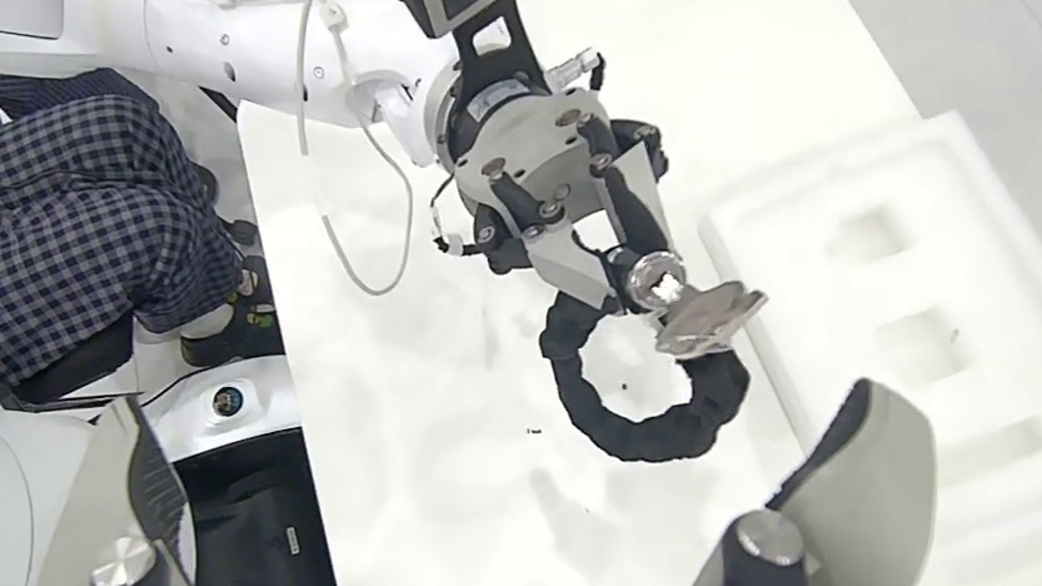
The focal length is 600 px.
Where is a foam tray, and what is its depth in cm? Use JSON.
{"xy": [1013, 314], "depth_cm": 40.6}
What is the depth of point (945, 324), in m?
0.420
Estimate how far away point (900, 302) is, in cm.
43.0
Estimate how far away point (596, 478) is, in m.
0.494
